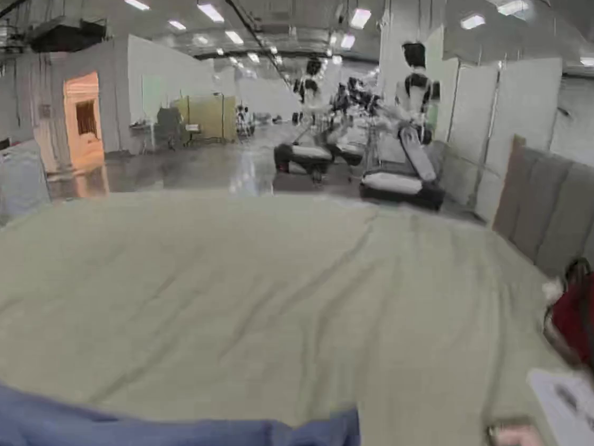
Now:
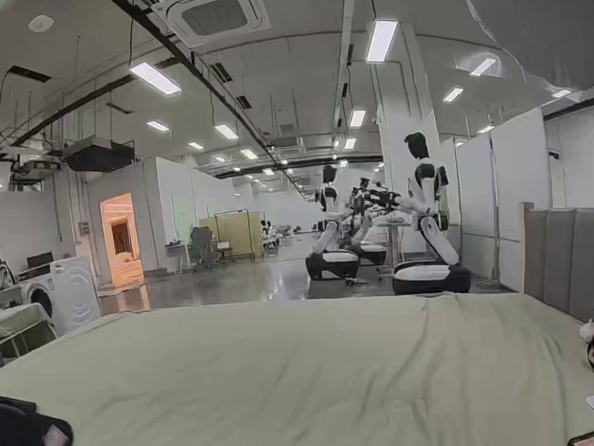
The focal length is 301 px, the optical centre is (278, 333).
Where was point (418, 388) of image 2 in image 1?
[324, 312]
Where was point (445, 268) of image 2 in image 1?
[417, 183]
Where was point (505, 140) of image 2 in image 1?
[514, 77]
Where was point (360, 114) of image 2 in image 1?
[364, 15]
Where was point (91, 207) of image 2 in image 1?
[54, 88]
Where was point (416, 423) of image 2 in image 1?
[304, 358]
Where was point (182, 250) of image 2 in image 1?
[148, 131]
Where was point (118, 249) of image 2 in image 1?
[81, 130]
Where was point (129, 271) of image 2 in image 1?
[90, 153]
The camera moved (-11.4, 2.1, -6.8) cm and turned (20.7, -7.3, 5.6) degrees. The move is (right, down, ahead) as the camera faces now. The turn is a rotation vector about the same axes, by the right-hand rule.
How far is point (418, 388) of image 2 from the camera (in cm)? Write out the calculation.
Match in image 1: (324, 312)
Lens distortion: too large to triangulate
Depth ≈ 48.3 cm
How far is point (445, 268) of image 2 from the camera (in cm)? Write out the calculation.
Match in image 1: (417, 183)
Lens distortion: too large to triangulate
Depth ≈ 230.6 cm
